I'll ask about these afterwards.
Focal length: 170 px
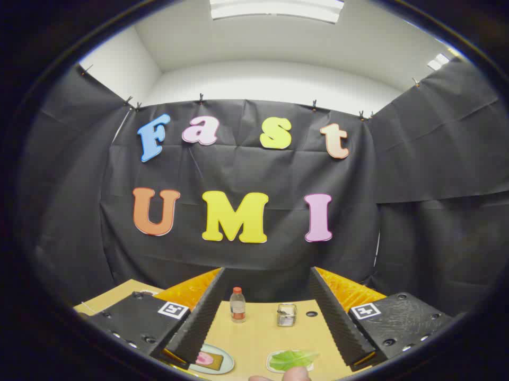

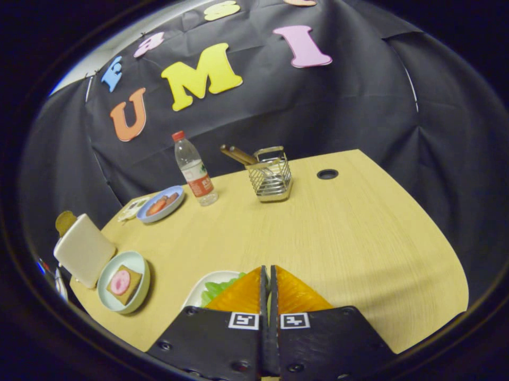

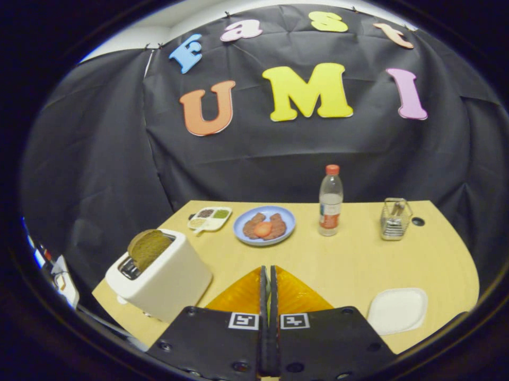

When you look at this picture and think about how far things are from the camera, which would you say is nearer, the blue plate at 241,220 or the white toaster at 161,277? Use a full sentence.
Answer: Of the blue plate at 241,220 and the white toaster at 161,277, the shallower in depth is the white toaster.
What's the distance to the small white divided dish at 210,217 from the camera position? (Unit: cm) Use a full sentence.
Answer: Looking through the camera, the small white divided dish at 210,217 is about 66.3 cm away.
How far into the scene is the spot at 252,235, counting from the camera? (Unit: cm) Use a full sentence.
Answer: Along the camera's viewing axis, the spot at 252,235 is 51.8 cm out.
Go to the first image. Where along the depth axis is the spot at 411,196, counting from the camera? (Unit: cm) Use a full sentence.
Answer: The spot at 411,196 is at a depth of 59.8 cm.
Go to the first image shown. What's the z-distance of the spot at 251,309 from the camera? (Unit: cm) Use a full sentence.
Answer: The spot at 251,309 is at a depth of 64.1 cm.
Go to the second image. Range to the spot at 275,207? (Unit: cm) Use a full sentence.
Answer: The photo places the spot at 275,207 at a depth of 35.2 cm.
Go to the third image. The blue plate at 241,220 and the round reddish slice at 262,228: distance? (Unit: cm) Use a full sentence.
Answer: The distance from the blue plate at 241,220 to the round reddish slice at 262,228 is 10.9 cm.
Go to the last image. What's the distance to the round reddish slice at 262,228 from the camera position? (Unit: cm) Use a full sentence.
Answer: The distance from the camera to the round reddish slice at 262,228 comes out to 52.6 cm.
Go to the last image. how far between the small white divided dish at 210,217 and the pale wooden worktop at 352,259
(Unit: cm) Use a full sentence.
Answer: The distance of the small white divided dish at 210,217 from the pale wooden worktop at 352,259 is about 53.4 cm.
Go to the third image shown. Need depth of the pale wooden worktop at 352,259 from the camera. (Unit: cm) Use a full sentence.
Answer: The estimated depth of the pale wooden worktop at 352,259 from the camera is 34.6 cm.
